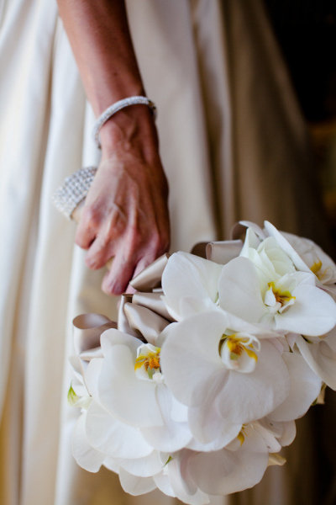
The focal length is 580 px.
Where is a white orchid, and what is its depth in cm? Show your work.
Pixel: (220, 378)
Edge pixels: (171, 326), (260, 417)
Span in the image = sqrt((260 - 171)**2 + (417 - 326)**2) = 127 px
Real span ~ 9.2 cm
Depth = focal length * real span / span in the image = 580 * 9.2 / 127 = 42.0 cm
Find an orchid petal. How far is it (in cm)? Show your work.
Pixel: (126, 384)
Edge pixels: (108, 330), (141, 426)
Span in the image = sqrt((141 - 108)**2 + (426 - 330)**2) = 102 px
Real span ~ 7.7 cm
Depth = focal length * real span / span in the image = 580 * 7.7 / 102 = 43.8 cm
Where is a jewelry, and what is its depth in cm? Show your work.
Pixel: (118, 108)
Edge pixels: (92, 130), (146, 97)
Span in the image = sqrt((146 - 92)**2 + (130 - 97)**2) = 63 px
Real span ~ 6.6 cm
Depth = focal length * real span / span in the image = 580 * 6.6 / 63 = 60.8 cm
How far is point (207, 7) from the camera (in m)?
0.813
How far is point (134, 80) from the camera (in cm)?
62.3
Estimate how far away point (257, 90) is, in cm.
83.1
